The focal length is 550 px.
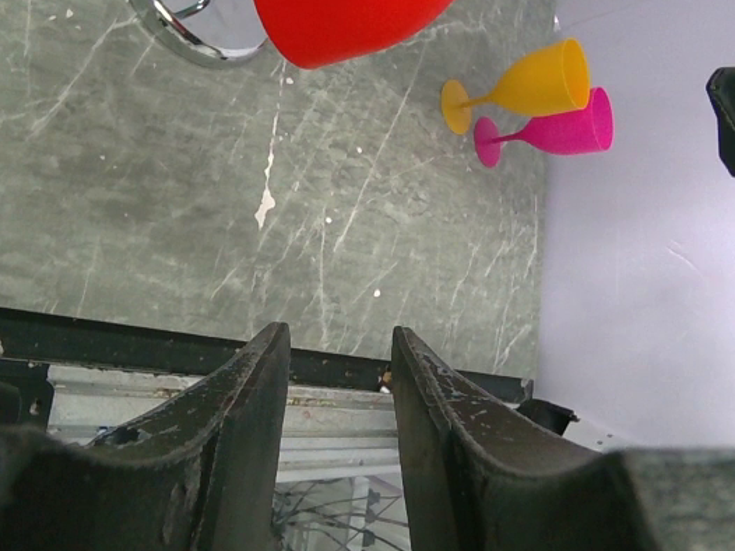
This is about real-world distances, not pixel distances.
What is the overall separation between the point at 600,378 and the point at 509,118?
441 mm

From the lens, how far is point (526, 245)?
905 mm

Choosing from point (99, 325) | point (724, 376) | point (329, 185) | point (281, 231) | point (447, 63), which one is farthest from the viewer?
point (724, 376)

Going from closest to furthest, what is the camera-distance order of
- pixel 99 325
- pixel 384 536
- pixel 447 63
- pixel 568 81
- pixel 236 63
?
pixel 99 325
pixel 236 63
pixel 568 81
pixel 447 63
pixel 384 536

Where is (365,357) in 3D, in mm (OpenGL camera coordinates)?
(-3, -91, -610)

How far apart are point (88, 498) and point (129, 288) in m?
0.394

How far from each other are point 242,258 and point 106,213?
0.407 ft

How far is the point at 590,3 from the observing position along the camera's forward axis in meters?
1.002

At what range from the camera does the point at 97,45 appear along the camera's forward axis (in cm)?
38.7

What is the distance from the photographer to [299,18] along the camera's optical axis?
270 millimetres

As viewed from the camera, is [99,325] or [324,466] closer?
[99,325]

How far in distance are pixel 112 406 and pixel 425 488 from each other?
356 mm

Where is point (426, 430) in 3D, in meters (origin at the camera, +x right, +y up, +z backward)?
(0.010, -0.027, -0.097)

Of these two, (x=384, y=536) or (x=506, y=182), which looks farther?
(x=384, y=536)

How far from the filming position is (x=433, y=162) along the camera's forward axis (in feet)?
2.320

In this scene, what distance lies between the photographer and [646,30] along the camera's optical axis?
957mm

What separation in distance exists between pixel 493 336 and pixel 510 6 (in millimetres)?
537

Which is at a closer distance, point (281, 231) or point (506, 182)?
point (281, 231)

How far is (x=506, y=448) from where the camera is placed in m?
0.077

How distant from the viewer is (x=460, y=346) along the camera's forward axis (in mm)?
745

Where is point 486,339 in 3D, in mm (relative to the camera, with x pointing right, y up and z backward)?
(172, -92, -798)

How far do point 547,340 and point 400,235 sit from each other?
0.436 metres

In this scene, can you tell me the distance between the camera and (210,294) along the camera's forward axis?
45.5 centimetres
